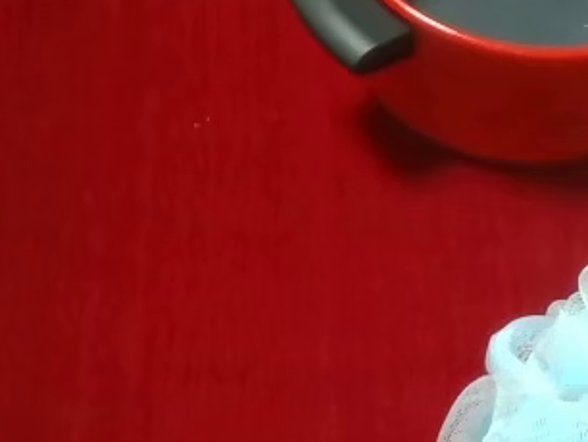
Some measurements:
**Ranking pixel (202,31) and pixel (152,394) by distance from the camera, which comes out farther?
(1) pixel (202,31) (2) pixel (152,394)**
1

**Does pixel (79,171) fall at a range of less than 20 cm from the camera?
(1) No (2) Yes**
1

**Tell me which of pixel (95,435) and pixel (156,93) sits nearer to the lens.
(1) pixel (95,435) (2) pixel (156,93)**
1

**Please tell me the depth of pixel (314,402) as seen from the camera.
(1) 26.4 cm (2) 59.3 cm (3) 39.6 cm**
3

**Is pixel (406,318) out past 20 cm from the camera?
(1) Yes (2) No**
1

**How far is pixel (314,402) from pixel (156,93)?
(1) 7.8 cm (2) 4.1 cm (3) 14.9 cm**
3

